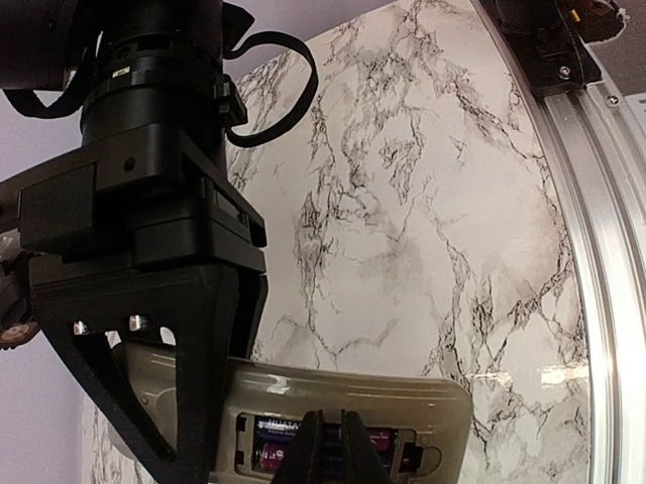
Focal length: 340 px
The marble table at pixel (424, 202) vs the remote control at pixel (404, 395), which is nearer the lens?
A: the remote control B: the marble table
A
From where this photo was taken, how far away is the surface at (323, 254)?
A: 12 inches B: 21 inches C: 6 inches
A
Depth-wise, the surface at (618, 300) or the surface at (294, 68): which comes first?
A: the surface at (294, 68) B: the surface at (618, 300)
B
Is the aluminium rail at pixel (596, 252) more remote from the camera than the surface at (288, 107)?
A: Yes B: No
B
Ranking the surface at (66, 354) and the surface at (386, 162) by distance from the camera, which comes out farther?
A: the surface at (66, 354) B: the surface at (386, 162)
B
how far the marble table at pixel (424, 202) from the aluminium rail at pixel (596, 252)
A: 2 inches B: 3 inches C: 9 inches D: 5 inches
D
